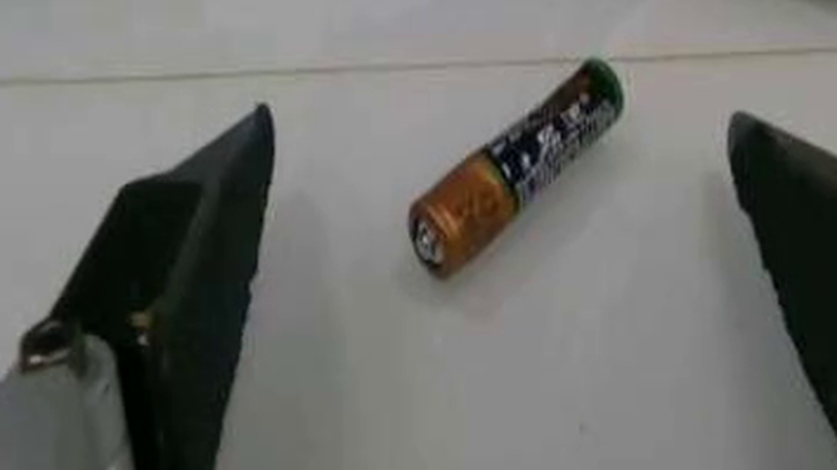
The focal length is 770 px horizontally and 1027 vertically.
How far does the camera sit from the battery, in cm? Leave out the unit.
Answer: 12.7
